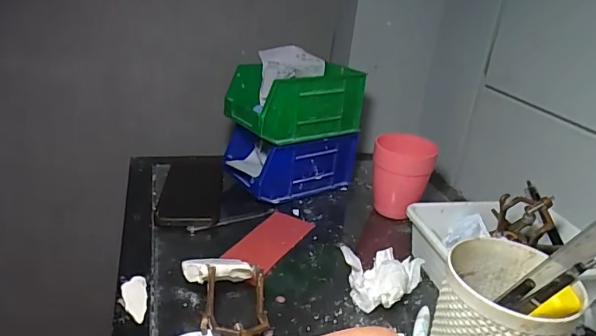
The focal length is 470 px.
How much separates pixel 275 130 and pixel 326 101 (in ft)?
0.261

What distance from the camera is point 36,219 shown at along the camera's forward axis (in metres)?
0.862

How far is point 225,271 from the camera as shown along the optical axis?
0.429 m

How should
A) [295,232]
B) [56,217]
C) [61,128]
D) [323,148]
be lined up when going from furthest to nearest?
[56,217]
[61,128]
[323,148]
[295,232]

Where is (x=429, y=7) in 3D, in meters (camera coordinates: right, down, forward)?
(0.213, -0.258, 0.757)

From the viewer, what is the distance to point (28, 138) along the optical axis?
77.9 cm

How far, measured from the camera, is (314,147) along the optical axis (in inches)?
24.55

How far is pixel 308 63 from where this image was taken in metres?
0.649

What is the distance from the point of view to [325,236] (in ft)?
1.869

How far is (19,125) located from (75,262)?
0.291 meters

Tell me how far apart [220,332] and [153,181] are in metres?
0.324

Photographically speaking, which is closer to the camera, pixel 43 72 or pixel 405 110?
pixel 43 72

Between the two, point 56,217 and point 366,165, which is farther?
point 56,217

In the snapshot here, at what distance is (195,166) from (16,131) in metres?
0.317

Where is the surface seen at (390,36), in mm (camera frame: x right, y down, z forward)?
(151, -214, 763)

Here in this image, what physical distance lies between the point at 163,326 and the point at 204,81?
1.232ft

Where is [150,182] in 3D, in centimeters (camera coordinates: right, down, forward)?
(-21.1, 2.1, 66.1)

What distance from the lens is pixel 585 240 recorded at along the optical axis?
336 mm

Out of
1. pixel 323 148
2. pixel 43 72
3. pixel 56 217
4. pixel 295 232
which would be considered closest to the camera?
pixel 295 232

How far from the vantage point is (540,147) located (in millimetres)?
704

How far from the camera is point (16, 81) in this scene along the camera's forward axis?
71.2 cm

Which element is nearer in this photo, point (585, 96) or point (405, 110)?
point (585, 96)

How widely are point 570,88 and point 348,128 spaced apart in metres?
0.336
